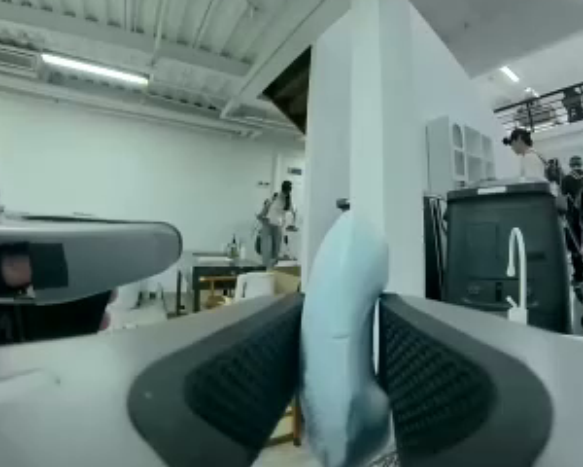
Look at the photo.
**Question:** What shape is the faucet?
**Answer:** It is tall and thin, with a hooked top like an upside-down letter J.

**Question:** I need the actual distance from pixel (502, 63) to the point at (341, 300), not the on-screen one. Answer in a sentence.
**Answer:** The distance of pixel (502, 63) from the point at (341, 300) is about 266.8 inches.

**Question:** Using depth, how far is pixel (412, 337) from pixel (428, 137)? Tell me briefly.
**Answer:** distance from pixel (412, 337) to pixel (428, 137) is roughly 110.4 inches

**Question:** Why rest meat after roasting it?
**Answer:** Resting lets the juices settle back into the meat, so less runs out when you carve it.

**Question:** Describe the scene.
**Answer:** A gripper's two dark, textured pads hold a pale-blue object in a large, bright room with white walls. Behind it are a white pillar, a large dark bin-like container, a white curved faucet and a table with chairs. A few people are in the background, and a light fixture hangs under the exposed ceiling.

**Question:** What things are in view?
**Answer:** There's a gripper, a pale-blue object, a white pillar, a dark bin-like container, a white faucet, a table, chairs, a ceiling light, a railing and some people.

